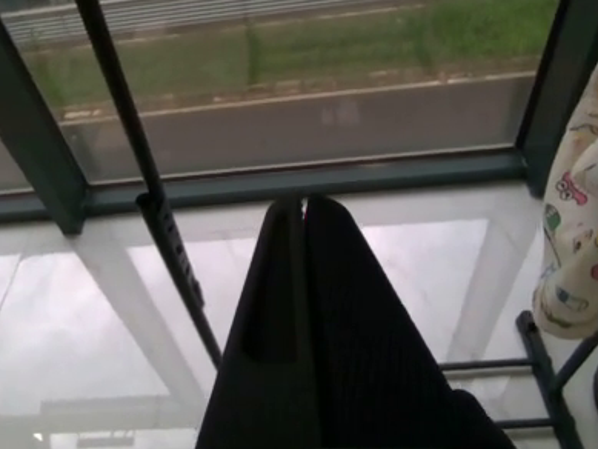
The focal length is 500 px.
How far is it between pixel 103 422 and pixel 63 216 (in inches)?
24.60

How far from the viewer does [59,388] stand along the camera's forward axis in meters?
1.203

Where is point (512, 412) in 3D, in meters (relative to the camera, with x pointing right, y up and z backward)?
(0.449, -0.399, -1.097)

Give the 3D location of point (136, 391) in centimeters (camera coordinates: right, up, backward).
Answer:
(-39.4, -40.4, -118.3)

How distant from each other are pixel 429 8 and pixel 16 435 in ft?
4.616

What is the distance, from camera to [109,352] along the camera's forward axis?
125.3 centimetres

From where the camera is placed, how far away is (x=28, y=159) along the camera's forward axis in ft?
4.193

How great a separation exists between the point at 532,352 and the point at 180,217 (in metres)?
0.974

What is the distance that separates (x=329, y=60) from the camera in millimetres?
1292

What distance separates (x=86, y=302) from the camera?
1.354m

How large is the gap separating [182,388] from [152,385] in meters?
0.075

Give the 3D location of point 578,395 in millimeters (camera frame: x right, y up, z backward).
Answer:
(586, -362, -1101)

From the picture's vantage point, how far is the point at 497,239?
4.472ft

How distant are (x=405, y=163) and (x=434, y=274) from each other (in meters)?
0.361

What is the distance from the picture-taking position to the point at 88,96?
1.345 meters

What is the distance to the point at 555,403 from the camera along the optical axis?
1.067m

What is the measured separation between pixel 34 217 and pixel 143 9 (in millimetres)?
807

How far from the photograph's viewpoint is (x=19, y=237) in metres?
1.542
